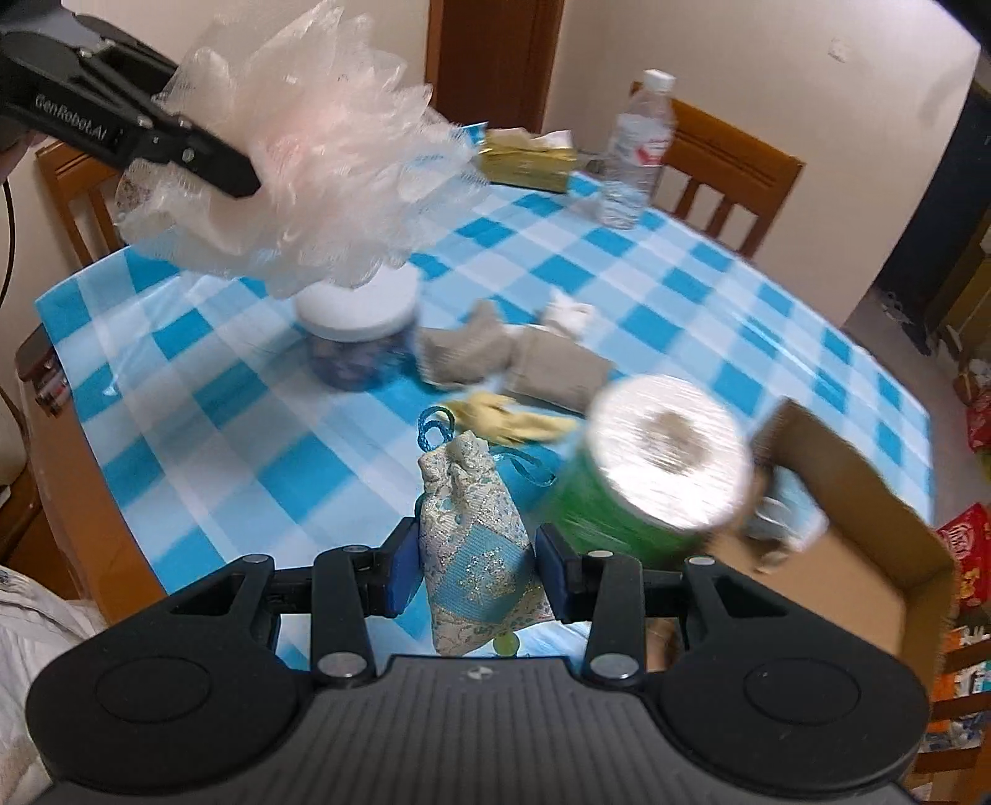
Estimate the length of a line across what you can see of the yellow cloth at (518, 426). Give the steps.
Physical span: about 9.0 cm
Opposite edges: (444, 402), (561, 440)
Apparent span = sqrt((561 - 444)^2 + (440 - 402)^2) = 123 px
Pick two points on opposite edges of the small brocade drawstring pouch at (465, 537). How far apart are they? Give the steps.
Physical span: about 6.6 cm
Opposite edges: (439, 445), (495, 638)
Apparent span = sqrt((495 - 439)^2 + (638 - 445)^2) = 201 px
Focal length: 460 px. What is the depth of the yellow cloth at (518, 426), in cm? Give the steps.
Distance from the camera = focal length * physical span / apparent span = 460 * 9.0 / 123 = 33.7 cm
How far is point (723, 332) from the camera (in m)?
0.444
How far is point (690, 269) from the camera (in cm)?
50.7
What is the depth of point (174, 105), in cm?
10.3
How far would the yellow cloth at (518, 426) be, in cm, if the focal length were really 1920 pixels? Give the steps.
Distance from the camera = focal length * physical span / apparent span = 1920 * 9.0 / 123 = 140.5 cm
